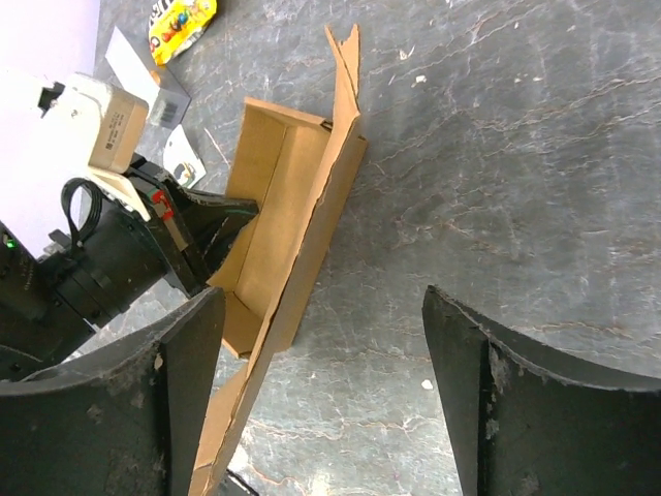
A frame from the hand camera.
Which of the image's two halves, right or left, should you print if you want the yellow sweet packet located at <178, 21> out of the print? Right.
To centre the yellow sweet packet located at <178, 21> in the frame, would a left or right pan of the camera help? Left.
